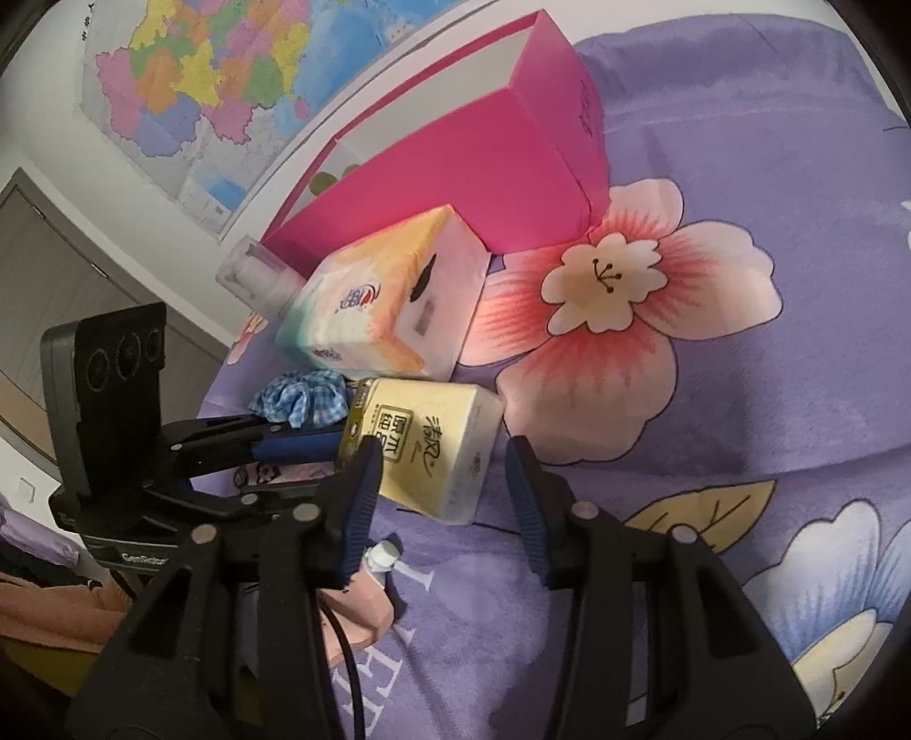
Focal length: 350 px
gripper opening for the tissue box at (434, 430) ... 5 cm
est. distance the tissue box at (434, 430) to the purple floral bedsheet at (706, 363) ... 11 cm
closest between the purple floral bedsheet and the map ... The purple floral bedsheet
the tissue box at (434, 430) depth value ... 13 cm
